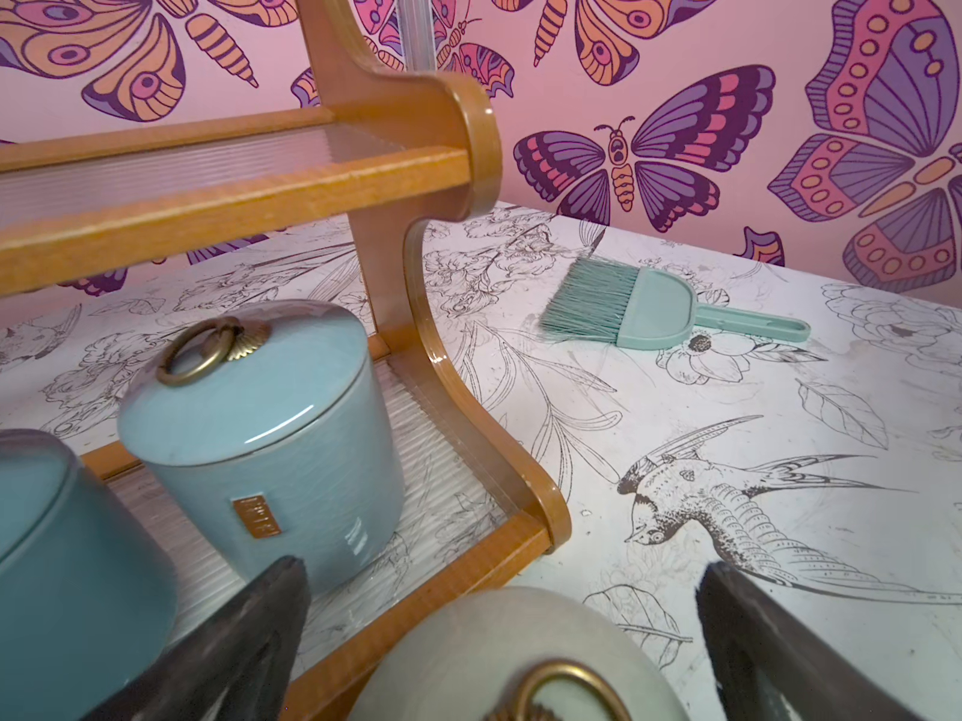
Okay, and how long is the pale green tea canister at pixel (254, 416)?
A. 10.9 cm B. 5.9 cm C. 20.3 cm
A.

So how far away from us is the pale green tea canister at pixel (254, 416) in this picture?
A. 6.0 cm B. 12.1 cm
B.

